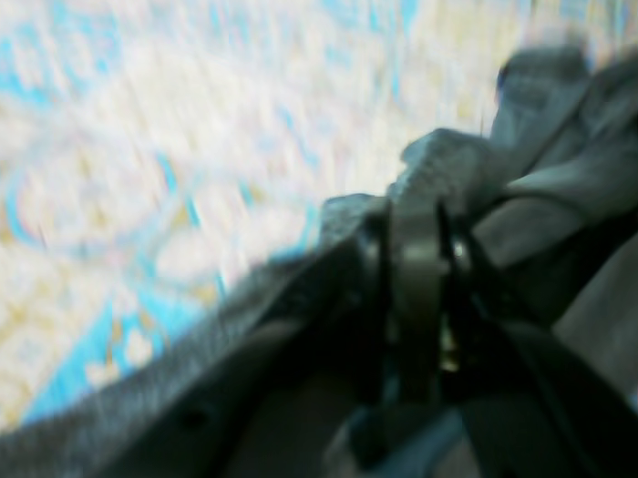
Query: How far back from the surface at (5, 282) is the surface at (234, 131) along the optical axis?
Result: approximately 0.068 metres
Query: From this vantage point, how far off is the surface at (231, 210)?
Result: approximately 0.312 metres
Query: For this image, determine the depth of the surface at (84, 29).
Result: approximately 0.410 metres
